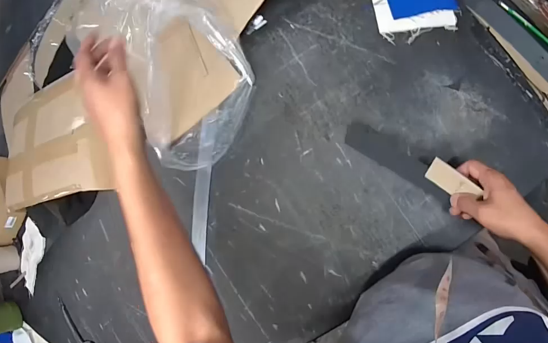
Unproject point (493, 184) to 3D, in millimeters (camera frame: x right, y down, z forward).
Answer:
(266, 14, 364)

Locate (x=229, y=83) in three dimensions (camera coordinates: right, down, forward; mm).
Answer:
(-85, -158, 612)

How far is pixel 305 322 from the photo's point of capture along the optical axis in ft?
1.773

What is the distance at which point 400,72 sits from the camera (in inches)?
19.94

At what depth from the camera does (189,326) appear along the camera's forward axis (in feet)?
1.100

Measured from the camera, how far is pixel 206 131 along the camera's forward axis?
0.606 meters

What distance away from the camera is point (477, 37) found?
0.466 m

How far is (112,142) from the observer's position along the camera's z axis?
13.69 inches

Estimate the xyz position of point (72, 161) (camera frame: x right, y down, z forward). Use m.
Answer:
(-0.411, -0.026, 0.615)

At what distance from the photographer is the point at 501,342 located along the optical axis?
21.4cm

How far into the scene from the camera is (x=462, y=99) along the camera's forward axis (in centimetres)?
47.4

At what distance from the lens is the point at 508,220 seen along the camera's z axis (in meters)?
0.339
